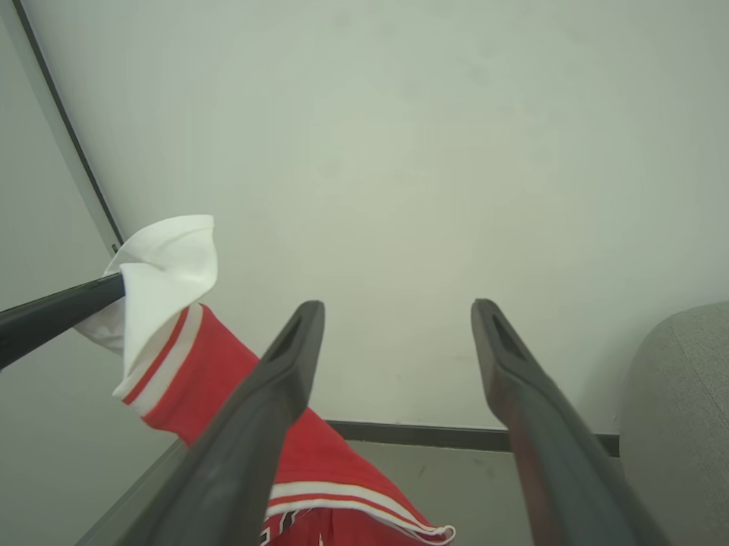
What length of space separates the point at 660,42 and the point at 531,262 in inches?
11.28

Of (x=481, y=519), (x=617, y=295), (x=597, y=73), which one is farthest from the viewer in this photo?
(x=481, y=519)

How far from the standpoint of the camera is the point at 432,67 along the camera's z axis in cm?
47.1

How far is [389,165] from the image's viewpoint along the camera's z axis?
1.778 ft

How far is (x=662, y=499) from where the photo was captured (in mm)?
304

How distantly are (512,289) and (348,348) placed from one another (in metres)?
0.330

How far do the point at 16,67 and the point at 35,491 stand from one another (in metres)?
0.703

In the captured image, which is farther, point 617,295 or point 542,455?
point 617,295

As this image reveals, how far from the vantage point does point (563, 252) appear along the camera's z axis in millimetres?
488

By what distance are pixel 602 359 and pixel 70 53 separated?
100.3cm

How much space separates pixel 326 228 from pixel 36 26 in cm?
60.2

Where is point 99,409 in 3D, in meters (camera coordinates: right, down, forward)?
(-0.499, 0.258, 0.731)

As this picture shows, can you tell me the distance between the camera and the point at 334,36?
50.4 centimetres

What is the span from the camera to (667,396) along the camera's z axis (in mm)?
323

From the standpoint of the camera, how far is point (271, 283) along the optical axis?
71.8 cm

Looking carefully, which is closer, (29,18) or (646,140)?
(646,140)

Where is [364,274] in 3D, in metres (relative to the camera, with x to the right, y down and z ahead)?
(0.001, 0.001, 0.631)

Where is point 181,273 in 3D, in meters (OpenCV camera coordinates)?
(-0.104, 0.000, 0.227)

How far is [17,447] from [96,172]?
49.9cm

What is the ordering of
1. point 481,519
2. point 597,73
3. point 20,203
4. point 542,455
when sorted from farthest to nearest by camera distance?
point 20,203
point 481,519
point 597,73
point 542,455

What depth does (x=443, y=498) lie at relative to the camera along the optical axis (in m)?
0.619

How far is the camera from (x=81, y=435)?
2.288ft
